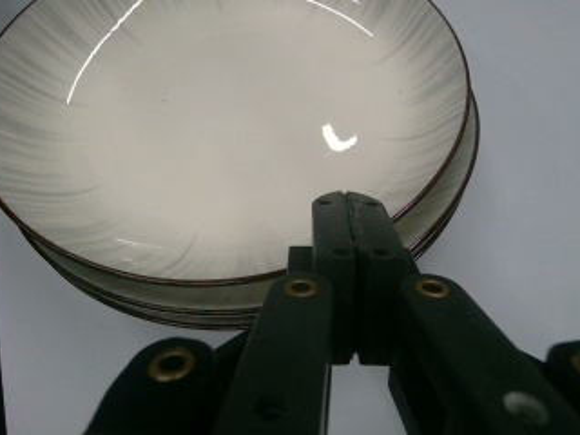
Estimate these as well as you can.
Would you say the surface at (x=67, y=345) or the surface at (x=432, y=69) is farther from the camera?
The surface at (x=432, y=69).
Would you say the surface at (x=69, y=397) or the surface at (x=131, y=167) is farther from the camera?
The surface at (x=131, y=167).
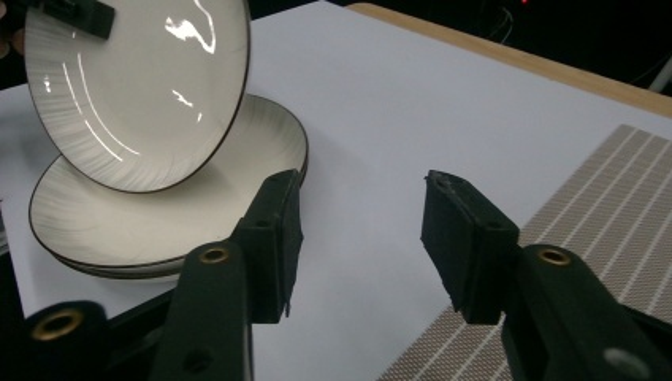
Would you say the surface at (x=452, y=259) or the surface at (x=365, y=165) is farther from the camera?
The surface at (x=365, y=165).
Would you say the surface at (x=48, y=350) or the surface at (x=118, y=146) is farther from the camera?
The surface at (x=118, y=146).
